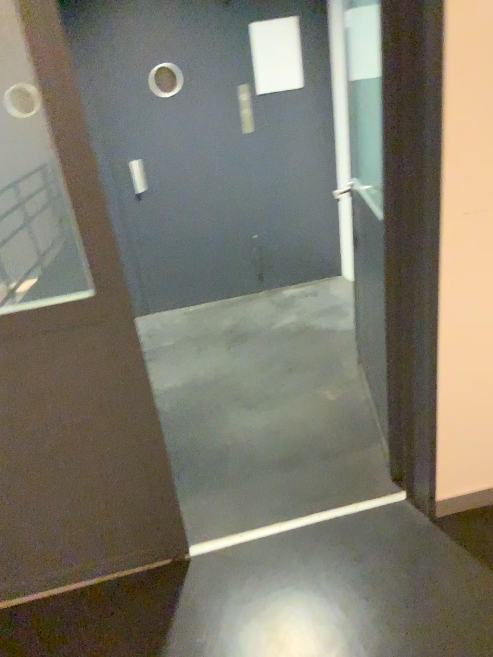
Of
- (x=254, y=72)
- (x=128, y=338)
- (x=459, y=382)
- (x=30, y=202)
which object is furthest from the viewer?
(x=254, y=72)

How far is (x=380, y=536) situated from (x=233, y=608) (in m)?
0.57

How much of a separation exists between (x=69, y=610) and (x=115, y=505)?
37 cm

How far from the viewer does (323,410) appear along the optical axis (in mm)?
2637

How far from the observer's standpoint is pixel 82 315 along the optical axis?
1.55 metres

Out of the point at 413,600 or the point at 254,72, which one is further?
the point at 254,72

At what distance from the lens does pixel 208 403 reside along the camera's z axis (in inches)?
112

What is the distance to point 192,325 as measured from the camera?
3.73 metres

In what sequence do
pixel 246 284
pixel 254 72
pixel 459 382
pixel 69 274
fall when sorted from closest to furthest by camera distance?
pixel 69 274 → pixel 459 382 → pixel 254 72 → pixel 246 284

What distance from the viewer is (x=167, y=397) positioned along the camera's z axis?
2.92 metres

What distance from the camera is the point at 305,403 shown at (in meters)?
2.72

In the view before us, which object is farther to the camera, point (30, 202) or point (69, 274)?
point (69, 274)

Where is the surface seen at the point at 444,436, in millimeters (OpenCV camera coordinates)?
(671, 388, 1833)

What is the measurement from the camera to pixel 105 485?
180 cm

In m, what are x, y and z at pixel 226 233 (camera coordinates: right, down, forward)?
(-0.14, -0.64, 3.97)

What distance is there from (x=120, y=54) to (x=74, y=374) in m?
2.54

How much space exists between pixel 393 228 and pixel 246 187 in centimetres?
223

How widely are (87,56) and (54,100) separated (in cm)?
235

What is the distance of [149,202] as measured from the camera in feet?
12.4

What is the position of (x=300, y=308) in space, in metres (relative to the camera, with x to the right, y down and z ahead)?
(0.39, -0.09, 3.80)

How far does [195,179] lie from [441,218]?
254cm

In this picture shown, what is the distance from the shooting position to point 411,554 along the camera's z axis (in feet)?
6.01

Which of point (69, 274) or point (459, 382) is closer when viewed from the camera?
point (69, 274)
